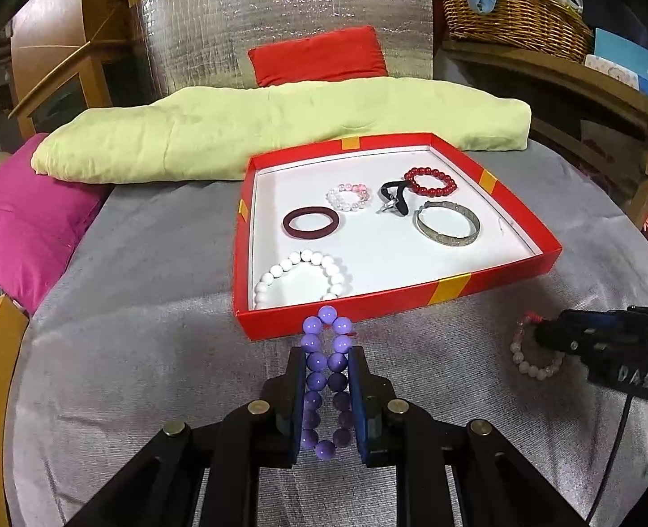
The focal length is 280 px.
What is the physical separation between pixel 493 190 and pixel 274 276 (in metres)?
0.249

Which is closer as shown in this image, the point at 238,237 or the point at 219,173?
the point at 238,237

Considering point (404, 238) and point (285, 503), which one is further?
point (404, 238)

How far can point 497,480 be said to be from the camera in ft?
0.132

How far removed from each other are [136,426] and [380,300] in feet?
0.614

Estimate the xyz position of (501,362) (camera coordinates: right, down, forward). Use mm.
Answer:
(115, 61, 141)

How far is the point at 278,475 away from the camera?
112mm

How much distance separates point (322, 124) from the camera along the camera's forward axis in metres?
0.354

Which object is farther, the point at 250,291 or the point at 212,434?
the point at 250,291

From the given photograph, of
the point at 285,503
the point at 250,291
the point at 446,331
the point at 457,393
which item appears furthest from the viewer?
the point at 250,291

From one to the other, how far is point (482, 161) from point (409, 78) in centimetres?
21.9

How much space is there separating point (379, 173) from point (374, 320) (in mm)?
207

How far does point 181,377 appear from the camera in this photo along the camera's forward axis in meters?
0.159

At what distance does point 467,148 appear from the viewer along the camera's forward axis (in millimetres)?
385

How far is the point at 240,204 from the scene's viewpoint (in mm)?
248

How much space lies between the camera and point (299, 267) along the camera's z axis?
21.4 cm

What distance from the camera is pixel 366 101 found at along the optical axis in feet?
1.244

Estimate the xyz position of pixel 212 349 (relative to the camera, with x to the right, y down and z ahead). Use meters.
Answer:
(-0.079, 0.059, 0.175)

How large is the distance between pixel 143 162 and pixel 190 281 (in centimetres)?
21.8

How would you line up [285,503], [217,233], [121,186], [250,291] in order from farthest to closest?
[121,186], [217,233], [250,291], [285,503]

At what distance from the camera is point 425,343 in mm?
160

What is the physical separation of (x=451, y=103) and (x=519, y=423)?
0.468 meters

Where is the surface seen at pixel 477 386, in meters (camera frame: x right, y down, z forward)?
(0.093, 0.072, 0.134)
